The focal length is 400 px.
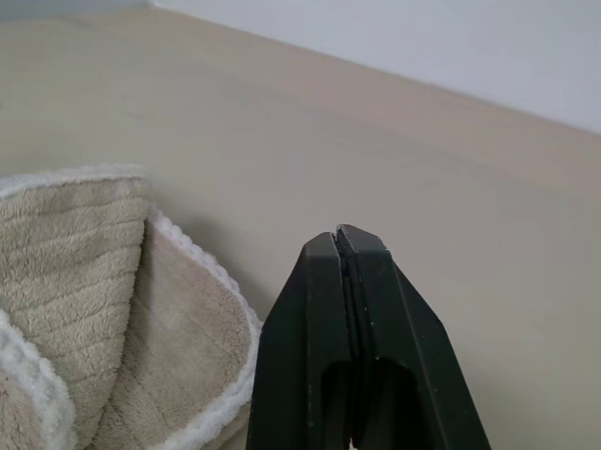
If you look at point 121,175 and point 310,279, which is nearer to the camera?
point 310,279

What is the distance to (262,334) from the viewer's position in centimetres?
6.4

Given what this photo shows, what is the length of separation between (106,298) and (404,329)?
0.420 feet

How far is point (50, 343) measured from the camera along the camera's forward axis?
5.16 inches

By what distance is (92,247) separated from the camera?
15.8 centimetres

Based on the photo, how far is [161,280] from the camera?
0.592ft

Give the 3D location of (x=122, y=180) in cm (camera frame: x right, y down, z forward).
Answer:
(-7.9, -2.0, 17.3)

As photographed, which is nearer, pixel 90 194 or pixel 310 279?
pixel 310 279

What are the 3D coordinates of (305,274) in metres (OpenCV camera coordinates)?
(0.001, 0.009, 0.073)

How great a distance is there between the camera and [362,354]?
0.201ft

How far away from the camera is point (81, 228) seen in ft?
0.515

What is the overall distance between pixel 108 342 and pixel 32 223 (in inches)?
2.08

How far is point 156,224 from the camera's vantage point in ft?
0.615

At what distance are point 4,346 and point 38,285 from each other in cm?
2.5

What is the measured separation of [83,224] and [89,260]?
0.015 meters

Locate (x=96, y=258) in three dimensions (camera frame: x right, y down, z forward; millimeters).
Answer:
(-82, 13, 157)

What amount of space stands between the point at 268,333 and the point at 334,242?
0.029 meters

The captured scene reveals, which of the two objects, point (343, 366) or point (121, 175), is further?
point (121, 175)

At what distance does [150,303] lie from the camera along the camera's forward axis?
174 mm

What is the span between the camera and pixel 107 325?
0.148 meters

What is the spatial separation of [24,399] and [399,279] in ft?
0.388
